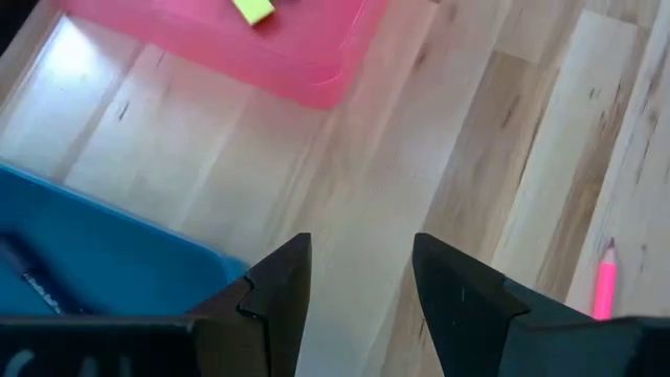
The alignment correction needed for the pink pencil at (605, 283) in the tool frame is 139 mm right and 57 mm down.
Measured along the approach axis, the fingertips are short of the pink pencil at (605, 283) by 63 mm.
